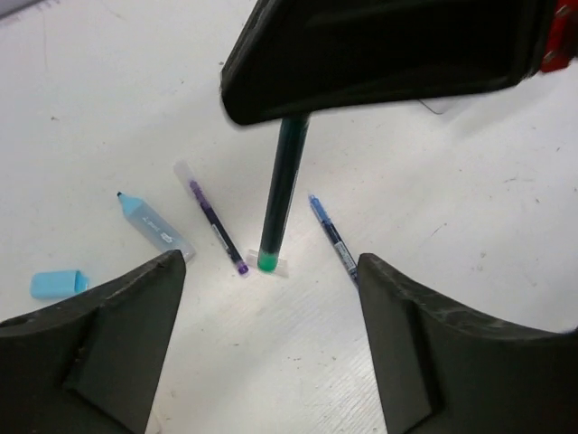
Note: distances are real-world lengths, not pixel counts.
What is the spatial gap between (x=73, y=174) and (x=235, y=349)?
25.2 cm

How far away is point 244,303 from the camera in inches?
13.23

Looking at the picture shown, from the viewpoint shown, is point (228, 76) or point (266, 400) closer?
point (228, 76)

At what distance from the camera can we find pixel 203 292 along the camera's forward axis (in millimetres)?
338

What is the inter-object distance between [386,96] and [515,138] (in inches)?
16.34

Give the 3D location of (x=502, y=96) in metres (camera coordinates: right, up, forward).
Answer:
(0.283, 0.159, 0.450)

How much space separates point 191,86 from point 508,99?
0.400 m

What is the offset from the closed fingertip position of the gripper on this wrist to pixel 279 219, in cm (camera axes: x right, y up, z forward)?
(0.4, 1.7, 0.4)

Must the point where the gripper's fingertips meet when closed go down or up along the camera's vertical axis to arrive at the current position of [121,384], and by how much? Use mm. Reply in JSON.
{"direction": "down", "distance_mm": 27}

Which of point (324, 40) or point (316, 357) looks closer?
point (324, 40)

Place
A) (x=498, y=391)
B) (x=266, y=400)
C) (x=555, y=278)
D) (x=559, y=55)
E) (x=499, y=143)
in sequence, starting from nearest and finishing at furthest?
(x=498, y=391) → (x=559, y=55) → (x=266, y=400) → (x=555, y=278) → (x=499, y=143)

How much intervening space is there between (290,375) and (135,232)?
20.4 centimetres

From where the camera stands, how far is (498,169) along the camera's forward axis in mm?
407

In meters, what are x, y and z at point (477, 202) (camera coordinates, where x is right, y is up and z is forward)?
(0.216, 0.020, 0.390)

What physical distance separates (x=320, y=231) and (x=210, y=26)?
0.318 metres

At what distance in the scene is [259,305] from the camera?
336mm

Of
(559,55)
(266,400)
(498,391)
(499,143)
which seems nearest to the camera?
(498,391)

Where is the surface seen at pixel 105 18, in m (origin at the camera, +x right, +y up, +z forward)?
(-0.235, 0.268, 0.466)

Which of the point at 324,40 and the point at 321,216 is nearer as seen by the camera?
the point at 324,40

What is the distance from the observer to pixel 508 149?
418mm

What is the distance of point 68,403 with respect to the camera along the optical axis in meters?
0.072

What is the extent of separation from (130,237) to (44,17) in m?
0.342

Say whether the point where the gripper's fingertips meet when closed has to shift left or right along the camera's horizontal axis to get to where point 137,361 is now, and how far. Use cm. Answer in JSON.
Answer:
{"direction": "left", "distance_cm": 3.7}

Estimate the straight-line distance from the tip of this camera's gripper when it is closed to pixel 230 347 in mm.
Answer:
202

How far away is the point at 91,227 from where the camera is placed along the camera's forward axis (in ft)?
1.169

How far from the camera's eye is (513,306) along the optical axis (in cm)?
34.7

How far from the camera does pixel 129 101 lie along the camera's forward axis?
41.7 cm
